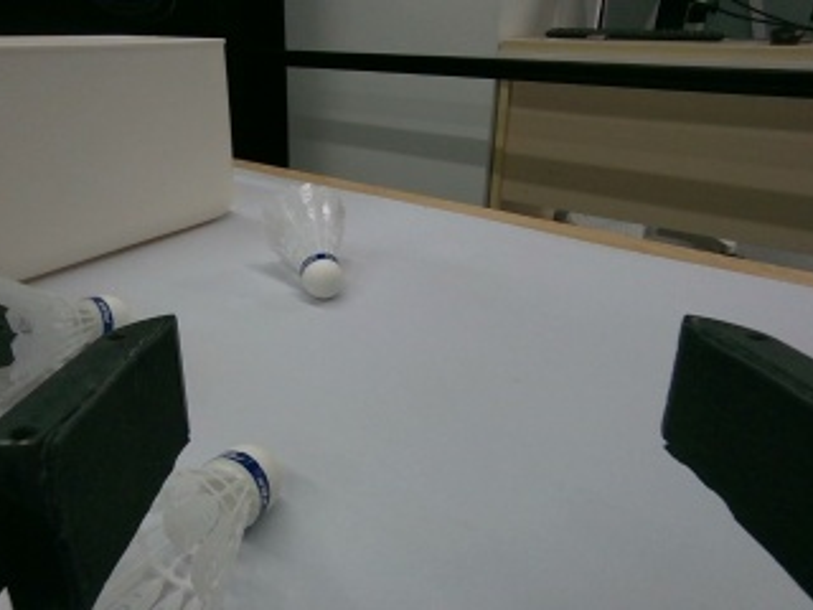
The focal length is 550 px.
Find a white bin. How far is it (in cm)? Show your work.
Pixel: (34, 148)
Opposite edges: (33, 40), (35, 276)
Span in the image = sqrt((35 - 33)^2 + (276 - 40)^2) = 236 px
Real span ≈ 14.9 cm
Distance = focal length * real span / span in the image = 550 * 14.9 / 236 = 34.7 cm
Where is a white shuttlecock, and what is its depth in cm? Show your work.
Pixel: (303, 217)
Opposite edges: (270, 241), (339, 241)
Span in the image = 339 - 270 = 69 px
Real span ≈ 4.8 cm
Distance = focal length * real span / span in the image = 550 * 4.8 / 69 = 38.3 cm
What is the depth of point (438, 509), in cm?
20.2
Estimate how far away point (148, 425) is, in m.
0.084
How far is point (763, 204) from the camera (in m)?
1.233
